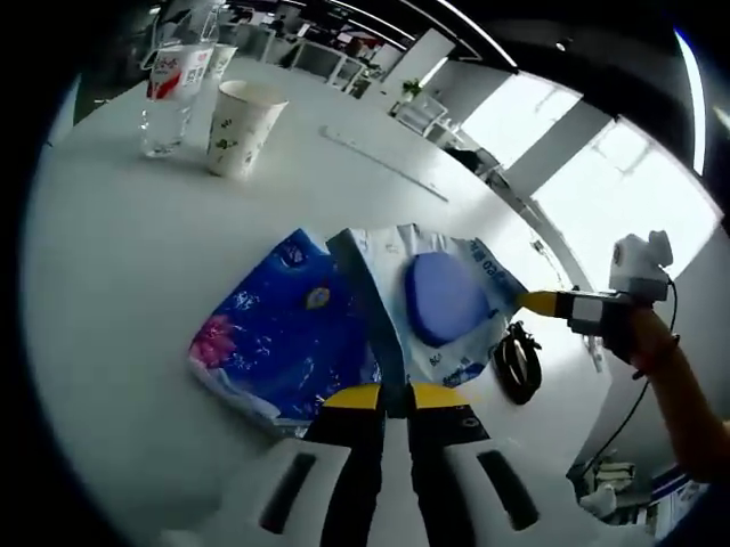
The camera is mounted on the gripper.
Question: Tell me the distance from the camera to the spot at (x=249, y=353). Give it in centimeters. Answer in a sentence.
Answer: The spot at (x=249, y=353) appears at a camera distance of 10.7 cm.

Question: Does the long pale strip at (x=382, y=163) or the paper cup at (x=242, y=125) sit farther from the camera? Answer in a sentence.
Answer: Given the long pale strip at (x=382, y=163) and the paper cup at (x=242, y=125), the farther one from the lens is the long pale strip.

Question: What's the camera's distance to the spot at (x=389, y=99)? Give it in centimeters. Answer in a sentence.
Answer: From where the picture was taken, the spot at (x=389, y=99) is about 234.0 cm away.

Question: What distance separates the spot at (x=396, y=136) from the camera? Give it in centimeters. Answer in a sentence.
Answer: The spot at (x=396, y=136) is at a depth of 60.8 cm.

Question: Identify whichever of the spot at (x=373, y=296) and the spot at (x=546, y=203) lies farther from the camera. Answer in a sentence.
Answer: As for the spot at (x=373, y=296) and the spot at (x=546, y=203), the farther away is the spot at (x=546, y=203).

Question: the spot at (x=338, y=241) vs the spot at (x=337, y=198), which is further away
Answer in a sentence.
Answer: Between the spot at (x=338, y=241) and the spot at (x=337, y=198), the one lying at greater depth is the spot at (x=337, y=198).

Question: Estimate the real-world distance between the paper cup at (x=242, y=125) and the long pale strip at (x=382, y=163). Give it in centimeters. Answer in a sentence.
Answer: The segment joining the paper cup at (x=242, y=125) and the long pale strip at (x=382, y=163) has a length of 29.9 cm.

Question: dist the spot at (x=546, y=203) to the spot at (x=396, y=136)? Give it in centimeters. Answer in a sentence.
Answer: The segment joining the spot at (x=546, y=203) and the spot at (x=396, y=136) has a length of 240.5 cm.

